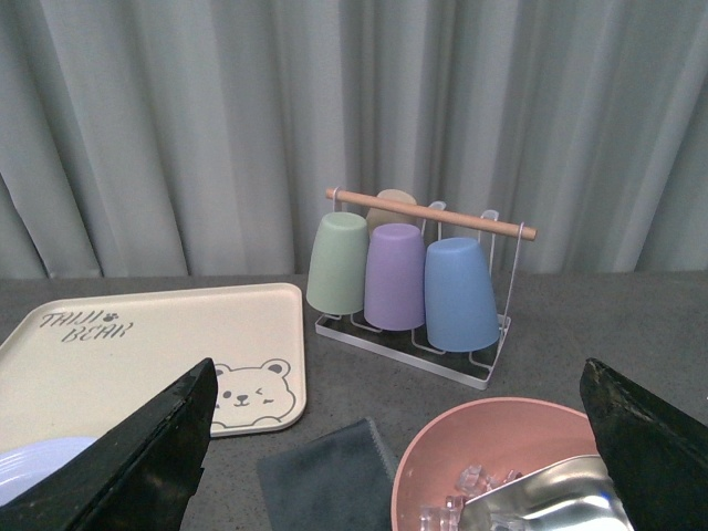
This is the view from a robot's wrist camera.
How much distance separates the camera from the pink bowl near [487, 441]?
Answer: 35.5 cm
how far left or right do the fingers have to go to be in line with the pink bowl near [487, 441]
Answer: Right by 9.9 cm
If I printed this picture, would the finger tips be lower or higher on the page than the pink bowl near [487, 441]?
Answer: Higher
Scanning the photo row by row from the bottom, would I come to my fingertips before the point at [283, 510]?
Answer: No
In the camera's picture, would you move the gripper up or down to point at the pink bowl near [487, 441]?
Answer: Down
